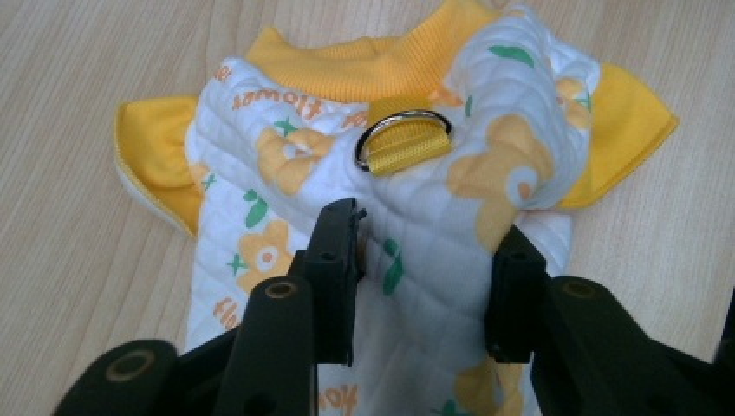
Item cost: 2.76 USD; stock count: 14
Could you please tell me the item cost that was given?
2.76 USD
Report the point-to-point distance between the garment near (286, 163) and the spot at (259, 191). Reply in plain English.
My estimate is 1.0 inches.
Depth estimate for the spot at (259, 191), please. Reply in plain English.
Around 5.2 inches.
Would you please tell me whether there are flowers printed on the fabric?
Yes, there are flowers printed on the fabric.
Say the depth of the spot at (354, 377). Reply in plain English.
About 3.4 inches from the camera.
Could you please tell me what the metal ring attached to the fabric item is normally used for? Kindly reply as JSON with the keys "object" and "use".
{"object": "metal ring", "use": "attaching a clip, such as one on a leash or strap"}
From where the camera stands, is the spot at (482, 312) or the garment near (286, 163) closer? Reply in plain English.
The nearer one is the spot at (482, 312).
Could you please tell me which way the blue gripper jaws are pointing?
The gripper jaws are actually black, and they point away from the camera, toward the top of the photo.
